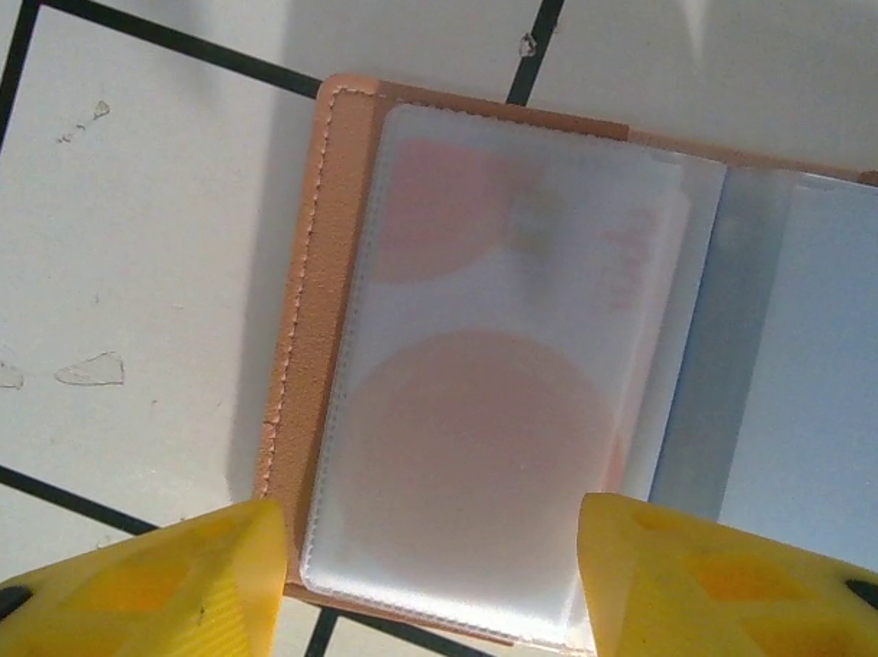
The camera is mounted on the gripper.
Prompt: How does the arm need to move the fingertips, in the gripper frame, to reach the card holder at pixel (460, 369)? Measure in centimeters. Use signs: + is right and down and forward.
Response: (0.6, -1.5, 2.4)

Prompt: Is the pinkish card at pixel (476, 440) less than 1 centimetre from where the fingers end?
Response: No.

